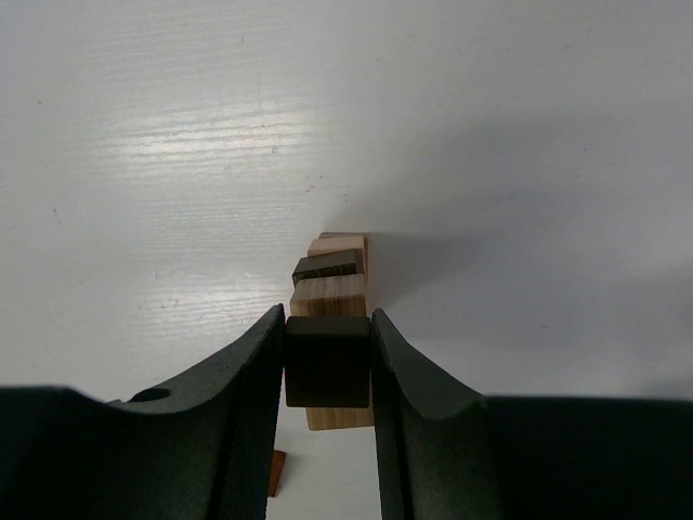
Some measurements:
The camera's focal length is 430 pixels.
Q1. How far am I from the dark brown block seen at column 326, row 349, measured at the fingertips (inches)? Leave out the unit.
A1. 0.6

